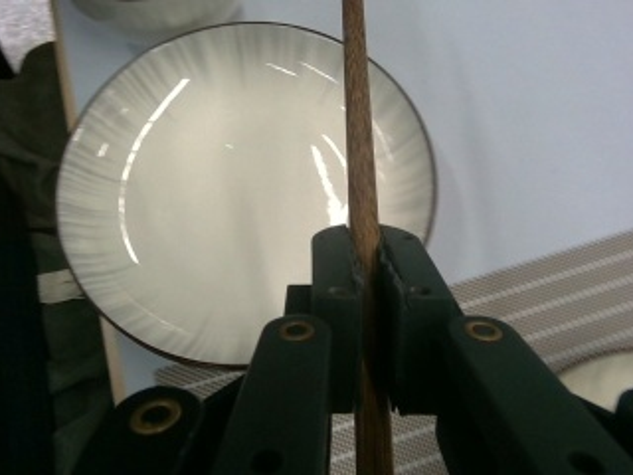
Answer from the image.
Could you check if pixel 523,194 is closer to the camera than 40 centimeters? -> yes
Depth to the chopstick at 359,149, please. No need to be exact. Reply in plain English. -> The camera is separated from the chopstick at 359,149 by 12 centimeters.
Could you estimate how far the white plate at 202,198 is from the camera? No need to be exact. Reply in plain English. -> Seen from the camera, the white plate at 202,198 lies at a depth of 23 centimeters.
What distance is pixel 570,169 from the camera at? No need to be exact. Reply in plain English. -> The distance from the camera to pixel 570,169 comes out to 25 centimeters.
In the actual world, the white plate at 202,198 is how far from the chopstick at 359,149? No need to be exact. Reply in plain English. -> The straight-line distance between the white plate at 202,198 and the chopstick at 359,149 is 13 centimeters.
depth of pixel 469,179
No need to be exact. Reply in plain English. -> Looking through the camera, pixel 469,179 is about 25 centimeters away.
